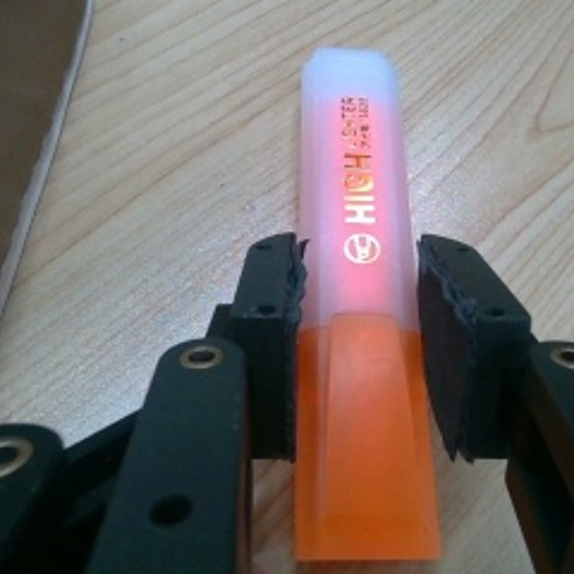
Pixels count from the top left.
Q1. checking depth order, the highlighter at (x=364, y=508) or the pale translucent cap at (x=355, y=202) nearer the camera?
A1. The highlighter.

Q2. Is the pale translucent cap at (x=355, y=202) small enough across to fit a 5 centimeters opening?
A2. Yes.

Q3. Estimate, in the real 3D scene, the distance from the pale translucent cap at (x=355, y=202) to the highlighter at (x=364, y=508).
A3. 5.4 centimeters.

